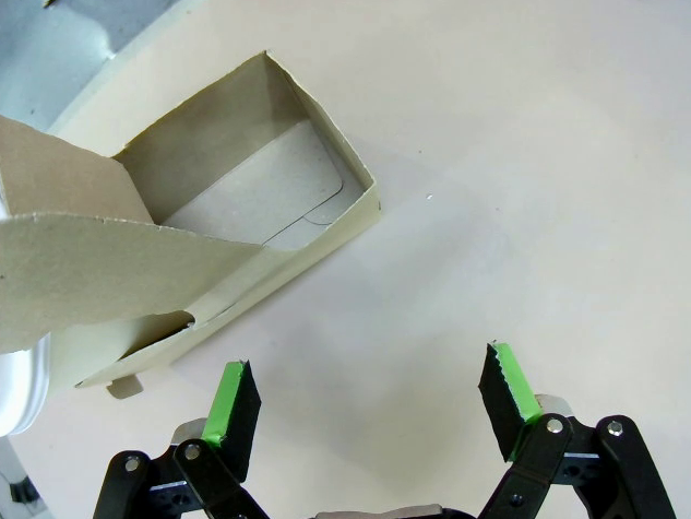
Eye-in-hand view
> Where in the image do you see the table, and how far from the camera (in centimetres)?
x=522, y=161, 23.3 cm
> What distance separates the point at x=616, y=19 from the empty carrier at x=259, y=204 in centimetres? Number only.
32.5
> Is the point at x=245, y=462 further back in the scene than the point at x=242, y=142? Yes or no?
No
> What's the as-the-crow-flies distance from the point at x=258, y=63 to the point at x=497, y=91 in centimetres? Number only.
15.7
